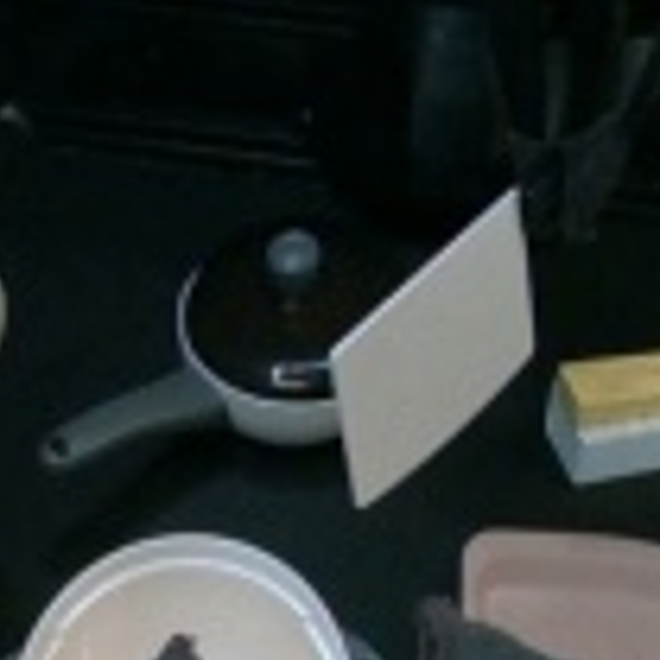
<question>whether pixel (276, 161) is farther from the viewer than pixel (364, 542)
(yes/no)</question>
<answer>yes</answer>
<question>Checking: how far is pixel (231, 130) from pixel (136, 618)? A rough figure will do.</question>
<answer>0.34 meters</answer>
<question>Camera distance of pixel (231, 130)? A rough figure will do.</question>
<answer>0.66 meters</answer>
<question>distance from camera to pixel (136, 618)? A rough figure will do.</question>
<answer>0.36 meters</answer>
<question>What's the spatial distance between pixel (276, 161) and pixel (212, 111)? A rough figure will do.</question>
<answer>0.08 meters</answer>
